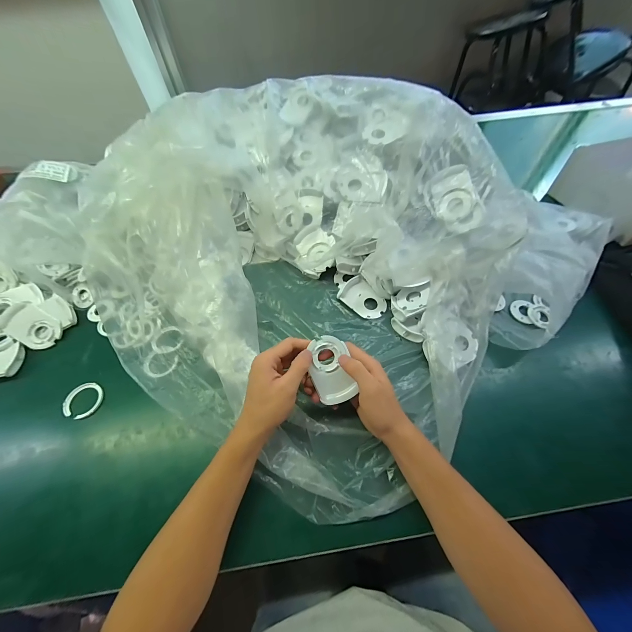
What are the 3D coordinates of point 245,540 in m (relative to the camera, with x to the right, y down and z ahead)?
(-0.076, 0.245, 0.300)

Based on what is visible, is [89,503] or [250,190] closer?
[89,503]

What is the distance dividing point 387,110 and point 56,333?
691 mm

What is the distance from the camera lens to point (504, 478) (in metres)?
0.33

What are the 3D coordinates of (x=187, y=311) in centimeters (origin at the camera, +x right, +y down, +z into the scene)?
(-19.9, -0.7, 42.8)

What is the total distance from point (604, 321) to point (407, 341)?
1.094 ft

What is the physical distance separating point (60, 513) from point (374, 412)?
1.264 ft

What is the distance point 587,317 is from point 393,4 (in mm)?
1929

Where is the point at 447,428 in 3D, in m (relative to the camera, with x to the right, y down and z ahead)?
(0.171, 0.145, 0.357)

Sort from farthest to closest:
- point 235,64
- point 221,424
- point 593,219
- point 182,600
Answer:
point 235,64 > point 593,219 > point 221,424 > point 182,600

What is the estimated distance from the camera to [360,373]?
1.038 feet

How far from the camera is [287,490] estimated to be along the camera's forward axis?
331mm

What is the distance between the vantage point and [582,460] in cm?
34.7

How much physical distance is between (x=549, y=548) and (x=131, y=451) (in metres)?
1.44

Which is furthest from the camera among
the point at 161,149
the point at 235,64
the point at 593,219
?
the point at 235,64

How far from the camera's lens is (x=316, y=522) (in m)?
0.32

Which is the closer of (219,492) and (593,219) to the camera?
(219,492)

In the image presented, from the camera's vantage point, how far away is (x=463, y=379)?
398 mm

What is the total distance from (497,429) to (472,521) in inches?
5.49

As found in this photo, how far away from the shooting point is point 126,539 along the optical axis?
0.32 metres

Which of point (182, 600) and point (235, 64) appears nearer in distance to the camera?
point (182, 600)

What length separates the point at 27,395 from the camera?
1.398 ft

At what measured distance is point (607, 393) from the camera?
1.313ft
